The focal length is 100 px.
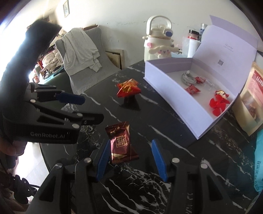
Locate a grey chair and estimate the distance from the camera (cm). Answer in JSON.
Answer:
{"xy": [87, 77], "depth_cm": 75.0}

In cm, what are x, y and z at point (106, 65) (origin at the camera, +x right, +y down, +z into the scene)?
(-22.5, -44.3, 83.4)

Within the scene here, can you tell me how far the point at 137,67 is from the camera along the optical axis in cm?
34.1

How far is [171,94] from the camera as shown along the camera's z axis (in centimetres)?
19.8

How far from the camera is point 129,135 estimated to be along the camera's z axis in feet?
0.518

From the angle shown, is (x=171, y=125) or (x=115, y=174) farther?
(x=171, y=125)

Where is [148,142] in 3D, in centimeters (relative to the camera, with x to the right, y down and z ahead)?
(3.0, 4.9, 16.7)

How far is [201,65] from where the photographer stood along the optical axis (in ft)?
0.890

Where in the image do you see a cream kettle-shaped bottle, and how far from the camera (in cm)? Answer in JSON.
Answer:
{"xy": [157, 42], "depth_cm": 24.6}

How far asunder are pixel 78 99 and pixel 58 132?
0.374 feet

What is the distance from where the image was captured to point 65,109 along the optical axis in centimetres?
22.8

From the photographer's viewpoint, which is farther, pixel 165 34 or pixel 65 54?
pixel 65 54

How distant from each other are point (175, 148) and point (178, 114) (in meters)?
0.076

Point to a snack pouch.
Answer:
(251, 97)

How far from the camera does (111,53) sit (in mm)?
881

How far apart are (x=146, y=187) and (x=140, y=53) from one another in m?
0.830

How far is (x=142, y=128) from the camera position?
0.184 meters

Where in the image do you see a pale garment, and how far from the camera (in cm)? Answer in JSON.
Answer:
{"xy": [78, 52], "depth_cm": 62.9}

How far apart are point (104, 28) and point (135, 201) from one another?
47.11 inches

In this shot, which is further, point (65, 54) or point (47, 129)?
point (65, 54)

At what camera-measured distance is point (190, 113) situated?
164 millimetres
